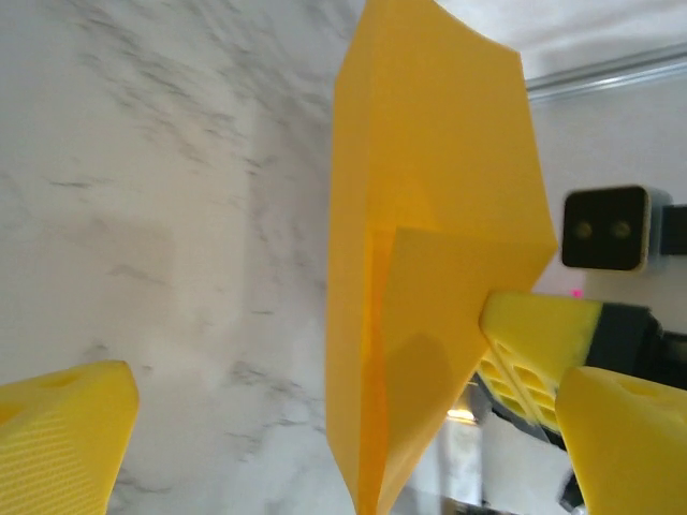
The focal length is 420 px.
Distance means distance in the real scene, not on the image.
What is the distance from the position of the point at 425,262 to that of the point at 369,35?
80 millimetres

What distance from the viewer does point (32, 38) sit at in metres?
0.159

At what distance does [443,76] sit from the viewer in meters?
0.156

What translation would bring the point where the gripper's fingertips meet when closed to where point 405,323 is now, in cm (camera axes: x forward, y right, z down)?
(3.7, 1.9, -0.8)

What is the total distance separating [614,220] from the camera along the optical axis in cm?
20.0

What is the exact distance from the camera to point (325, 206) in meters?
0.324

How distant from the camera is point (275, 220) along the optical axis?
10.79 inches

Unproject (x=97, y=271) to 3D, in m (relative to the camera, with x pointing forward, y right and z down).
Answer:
(0.176, -0.103, 0.007)

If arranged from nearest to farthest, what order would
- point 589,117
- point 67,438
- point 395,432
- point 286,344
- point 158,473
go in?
1. point 67,438
2. point 395,432
3. point 158,473
4. point 286,344
5. point 589,117

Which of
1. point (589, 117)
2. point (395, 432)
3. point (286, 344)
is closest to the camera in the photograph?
point (395, 432)

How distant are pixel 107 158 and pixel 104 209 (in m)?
0.023

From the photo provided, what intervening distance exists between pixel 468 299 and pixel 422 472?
0.399 metres

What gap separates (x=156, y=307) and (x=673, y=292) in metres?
0.237

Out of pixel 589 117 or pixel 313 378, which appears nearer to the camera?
pixel 313 378

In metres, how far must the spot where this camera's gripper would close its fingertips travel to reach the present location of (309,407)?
0.219

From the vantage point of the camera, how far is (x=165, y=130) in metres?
0.206

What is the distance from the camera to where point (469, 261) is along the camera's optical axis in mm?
151

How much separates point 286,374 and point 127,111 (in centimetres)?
18.0

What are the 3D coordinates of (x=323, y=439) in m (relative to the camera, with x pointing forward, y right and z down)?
(0.313, -0.014, 0.137)

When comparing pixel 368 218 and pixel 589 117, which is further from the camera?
pixel 589 117

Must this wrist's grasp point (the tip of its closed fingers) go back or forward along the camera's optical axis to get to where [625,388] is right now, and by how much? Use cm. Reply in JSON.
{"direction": "back", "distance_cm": 1.7}

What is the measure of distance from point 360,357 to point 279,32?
0.246m

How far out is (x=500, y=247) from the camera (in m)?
0.160

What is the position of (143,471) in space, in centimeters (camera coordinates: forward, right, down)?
(19.0, -9.1, 9.9)

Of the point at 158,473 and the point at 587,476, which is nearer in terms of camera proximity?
the point at 587,476

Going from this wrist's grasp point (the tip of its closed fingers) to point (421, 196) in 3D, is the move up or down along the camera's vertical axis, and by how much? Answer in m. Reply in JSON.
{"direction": "up", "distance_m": 0.050}

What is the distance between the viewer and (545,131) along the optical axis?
752mm
